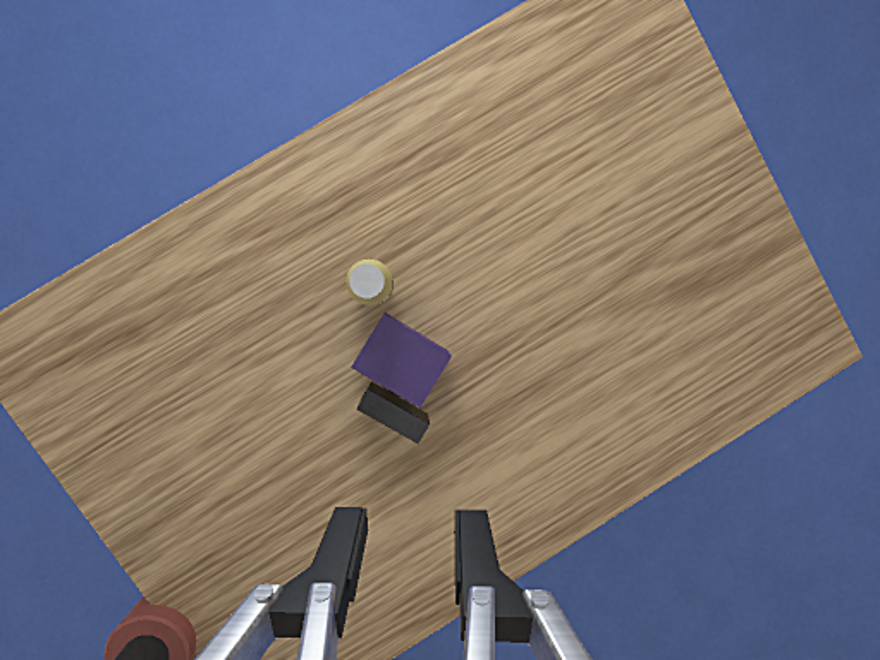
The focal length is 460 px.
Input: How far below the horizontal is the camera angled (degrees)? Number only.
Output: 84
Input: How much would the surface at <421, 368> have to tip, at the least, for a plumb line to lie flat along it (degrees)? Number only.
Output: 90
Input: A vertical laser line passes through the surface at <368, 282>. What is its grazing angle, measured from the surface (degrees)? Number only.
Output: 90
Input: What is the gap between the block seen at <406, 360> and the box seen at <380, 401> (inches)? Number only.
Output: 0.4
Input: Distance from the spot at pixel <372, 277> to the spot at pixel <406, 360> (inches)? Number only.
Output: 4.1
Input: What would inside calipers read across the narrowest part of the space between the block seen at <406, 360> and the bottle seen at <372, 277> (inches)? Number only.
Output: 0.4
